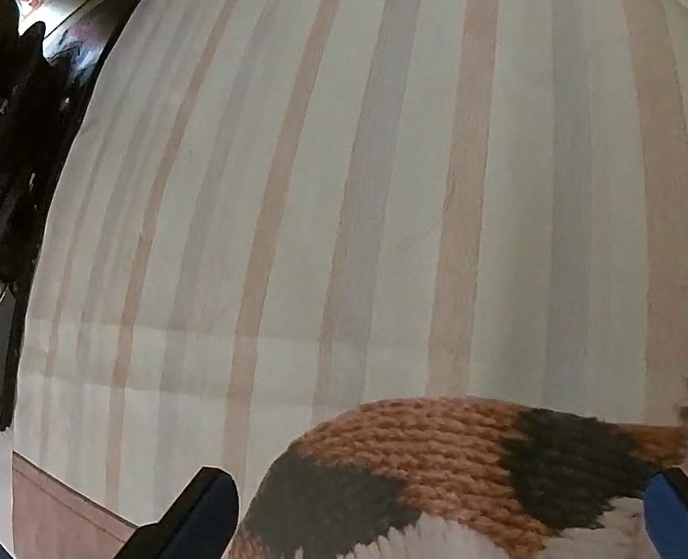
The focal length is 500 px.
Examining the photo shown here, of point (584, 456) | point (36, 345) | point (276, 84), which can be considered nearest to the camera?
point (584, 456)

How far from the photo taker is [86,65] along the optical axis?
0.371m

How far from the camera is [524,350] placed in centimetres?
13.6

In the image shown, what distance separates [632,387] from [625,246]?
42 millimetres

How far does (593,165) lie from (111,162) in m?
0.274

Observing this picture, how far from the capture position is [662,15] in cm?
14.0

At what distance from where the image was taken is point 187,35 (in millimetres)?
291

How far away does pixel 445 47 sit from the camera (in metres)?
0.182

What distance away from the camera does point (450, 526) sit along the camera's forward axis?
13.1 centimetres

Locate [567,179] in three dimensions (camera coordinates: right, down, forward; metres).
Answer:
(0.070, -0.033, 0.143)

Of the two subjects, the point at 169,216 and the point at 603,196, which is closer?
the point at 603,196

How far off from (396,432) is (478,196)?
0.265ft

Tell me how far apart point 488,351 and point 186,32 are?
0.939ft

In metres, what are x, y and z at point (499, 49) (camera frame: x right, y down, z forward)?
(0.056, -0.091, 0.170)

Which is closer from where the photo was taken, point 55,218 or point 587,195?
point 587,195

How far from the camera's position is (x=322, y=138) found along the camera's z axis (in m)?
0.198

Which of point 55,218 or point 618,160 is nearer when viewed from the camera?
point 618,160

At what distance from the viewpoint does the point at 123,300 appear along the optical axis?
238 mm

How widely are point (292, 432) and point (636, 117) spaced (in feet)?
0.526

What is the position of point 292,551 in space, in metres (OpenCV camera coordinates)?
(-0.022, 0.094, 0.155)

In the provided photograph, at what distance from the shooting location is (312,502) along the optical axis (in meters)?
0.156

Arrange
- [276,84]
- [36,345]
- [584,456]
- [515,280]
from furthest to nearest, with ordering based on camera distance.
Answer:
[36,345] → [276,84] → [515,280] → [584,456]

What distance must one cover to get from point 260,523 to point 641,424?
0.135m
